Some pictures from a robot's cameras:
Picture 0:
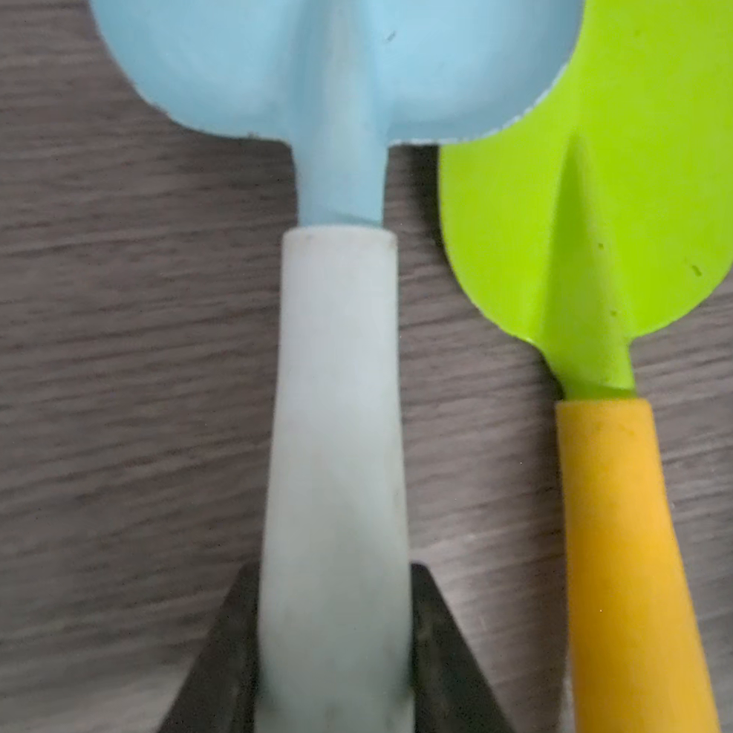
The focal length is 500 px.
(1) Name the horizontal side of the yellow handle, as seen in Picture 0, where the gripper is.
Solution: Left
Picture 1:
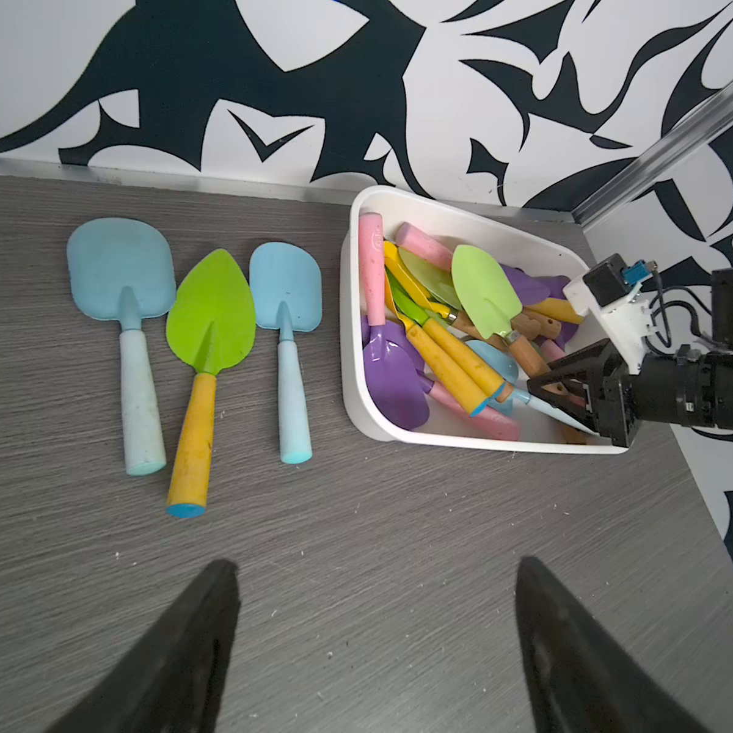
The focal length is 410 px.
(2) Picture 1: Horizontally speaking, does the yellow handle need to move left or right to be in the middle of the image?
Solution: Right
